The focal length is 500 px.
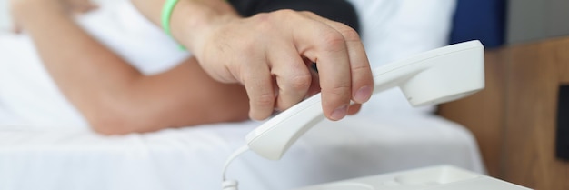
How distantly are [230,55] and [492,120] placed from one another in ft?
1.51

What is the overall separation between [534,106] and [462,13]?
21 cm

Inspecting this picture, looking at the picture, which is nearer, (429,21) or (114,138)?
(114,138)

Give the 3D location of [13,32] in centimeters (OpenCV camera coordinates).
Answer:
(-51, -12, 95)

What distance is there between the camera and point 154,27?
2.55 ft

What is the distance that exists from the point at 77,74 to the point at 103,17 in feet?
0.56

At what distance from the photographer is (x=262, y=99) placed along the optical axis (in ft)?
1.33

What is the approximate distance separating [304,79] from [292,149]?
0.20 meters

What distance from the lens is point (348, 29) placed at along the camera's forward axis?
0.39 metres

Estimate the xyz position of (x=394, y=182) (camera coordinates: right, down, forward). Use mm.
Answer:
(95, 75, 433)

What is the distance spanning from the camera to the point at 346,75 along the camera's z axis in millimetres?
360

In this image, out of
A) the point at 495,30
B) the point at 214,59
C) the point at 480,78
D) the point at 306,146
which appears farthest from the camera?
the point at 495,30

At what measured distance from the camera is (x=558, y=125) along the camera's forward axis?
56cm

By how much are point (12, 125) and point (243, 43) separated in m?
0.46

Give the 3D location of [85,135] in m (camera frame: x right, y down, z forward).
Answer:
(-0.24, 0.05, 0.62)

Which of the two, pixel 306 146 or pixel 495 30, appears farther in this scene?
pixel 495 30

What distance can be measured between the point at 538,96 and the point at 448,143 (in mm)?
120

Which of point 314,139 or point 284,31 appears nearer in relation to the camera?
point 284,31

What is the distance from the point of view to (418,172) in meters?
0.46

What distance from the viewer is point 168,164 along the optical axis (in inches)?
21.0

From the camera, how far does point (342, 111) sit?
0.38 meters

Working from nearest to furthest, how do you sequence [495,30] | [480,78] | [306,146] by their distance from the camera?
[480,78] → [306,146] → [495,30]

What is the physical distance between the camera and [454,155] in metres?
0.65
